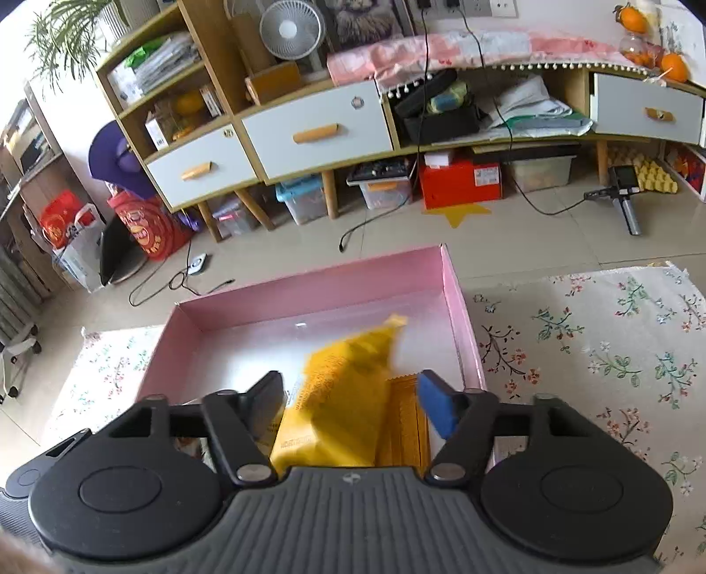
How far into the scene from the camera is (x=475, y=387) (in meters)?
0.165

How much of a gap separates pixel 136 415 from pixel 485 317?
0.227m

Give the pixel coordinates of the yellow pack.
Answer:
(344,397)

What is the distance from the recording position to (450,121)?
678mm

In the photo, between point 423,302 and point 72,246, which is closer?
point 423,302

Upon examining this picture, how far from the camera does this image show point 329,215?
98.4 cm

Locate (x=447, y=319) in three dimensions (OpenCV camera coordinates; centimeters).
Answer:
(7.3, 1.4, 24.0)

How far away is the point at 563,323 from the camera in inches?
8.08

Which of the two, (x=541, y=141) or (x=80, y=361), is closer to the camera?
(x=80, y=361)

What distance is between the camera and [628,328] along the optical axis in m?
0.181

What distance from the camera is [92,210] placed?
3.688 ft

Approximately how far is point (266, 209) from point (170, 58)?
59.7 centimetres

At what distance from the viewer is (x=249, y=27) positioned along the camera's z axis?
2.063 feet

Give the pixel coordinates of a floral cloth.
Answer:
(595,345)

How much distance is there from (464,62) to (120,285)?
4.926 feet

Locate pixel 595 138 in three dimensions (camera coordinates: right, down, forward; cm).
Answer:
(65.0, -42.9, 60.9)

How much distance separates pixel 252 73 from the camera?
729 millimetres

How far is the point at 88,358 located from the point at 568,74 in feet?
3.866

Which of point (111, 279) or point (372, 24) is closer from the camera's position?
point (372, 24)
